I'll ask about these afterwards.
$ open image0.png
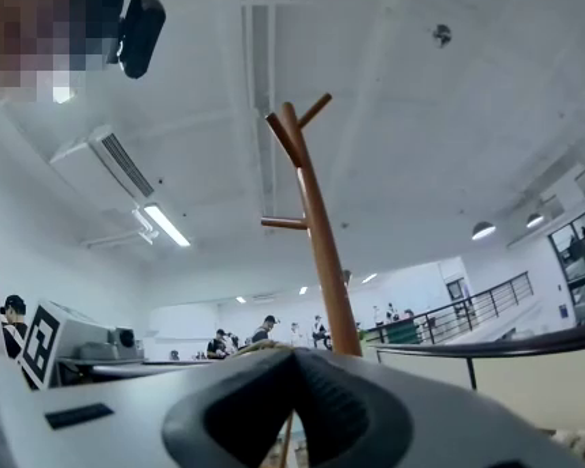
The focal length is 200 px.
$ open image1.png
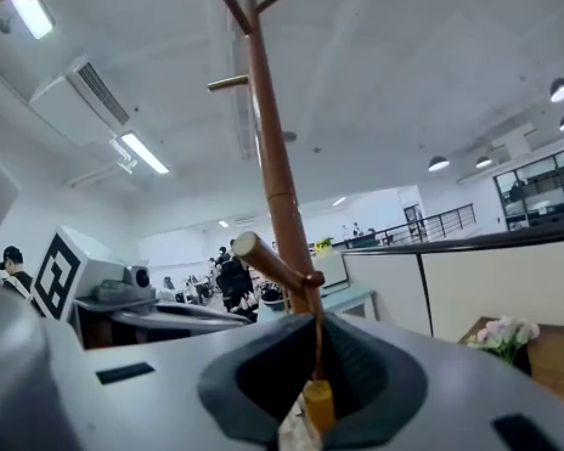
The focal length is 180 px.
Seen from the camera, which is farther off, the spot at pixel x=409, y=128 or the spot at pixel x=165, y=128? spot at pixel x=409, y=128
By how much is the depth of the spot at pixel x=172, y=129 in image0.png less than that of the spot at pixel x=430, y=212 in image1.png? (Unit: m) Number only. 2.69
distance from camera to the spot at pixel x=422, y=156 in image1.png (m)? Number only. 4.34
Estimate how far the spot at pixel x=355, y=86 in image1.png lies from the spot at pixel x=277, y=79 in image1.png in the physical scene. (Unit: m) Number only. 1.34
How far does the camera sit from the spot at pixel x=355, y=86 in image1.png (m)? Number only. 2.50
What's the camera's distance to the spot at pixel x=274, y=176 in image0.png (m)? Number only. 2.94
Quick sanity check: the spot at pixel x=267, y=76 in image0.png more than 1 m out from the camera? yes
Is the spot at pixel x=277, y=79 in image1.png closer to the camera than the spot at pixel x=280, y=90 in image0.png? no
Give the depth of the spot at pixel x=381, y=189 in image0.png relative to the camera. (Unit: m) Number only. 3.93
